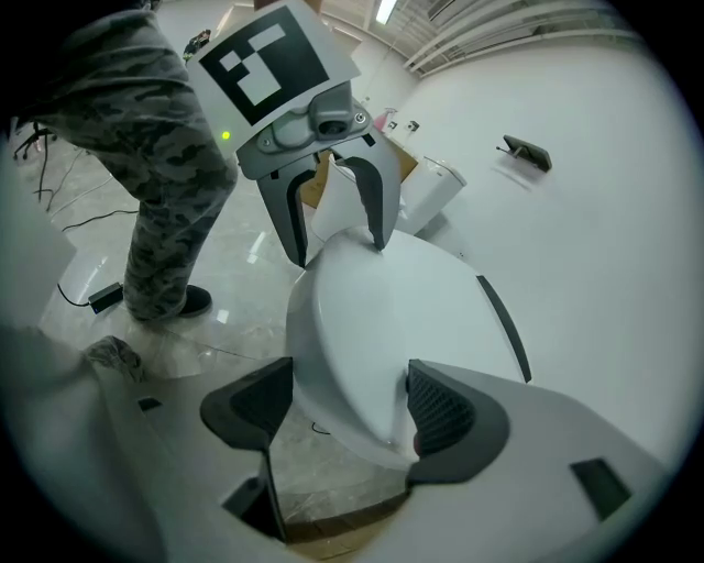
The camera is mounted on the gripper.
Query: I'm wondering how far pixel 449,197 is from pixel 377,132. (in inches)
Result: 31.8
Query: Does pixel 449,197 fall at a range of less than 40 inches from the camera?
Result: yes
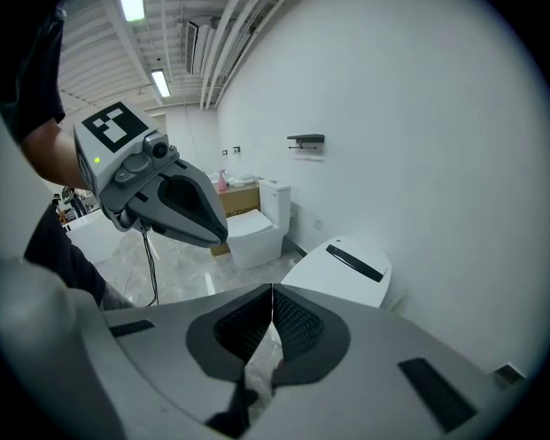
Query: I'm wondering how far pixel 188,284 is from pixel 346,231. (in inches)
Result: 53.4
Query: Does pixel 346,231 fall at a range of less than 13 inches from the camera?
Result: no
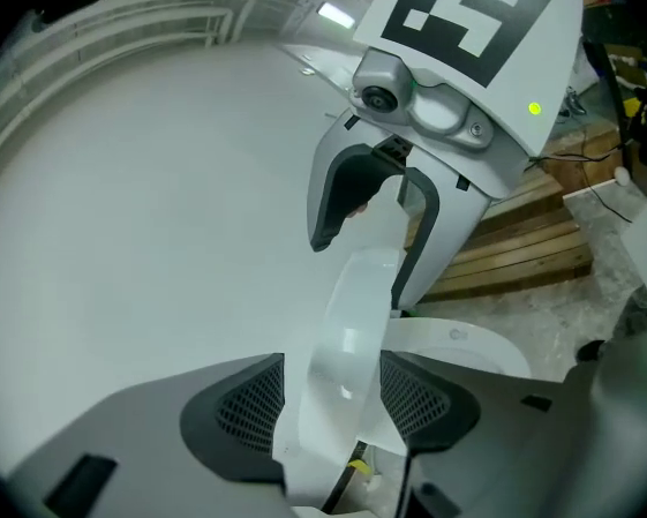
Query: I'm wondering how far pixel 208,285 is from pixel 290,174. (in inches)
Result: 25.2
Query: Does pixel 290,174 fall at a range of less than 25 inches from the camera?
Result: no
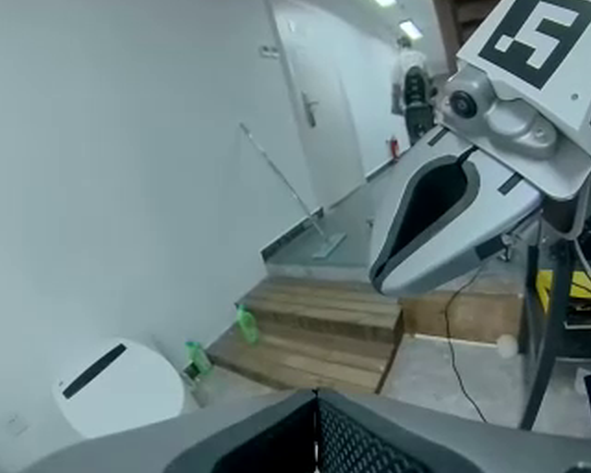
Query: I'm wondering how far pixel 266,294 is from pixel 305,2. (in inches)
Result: 116.7
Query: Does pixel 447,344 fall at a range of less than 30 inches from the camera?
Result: no
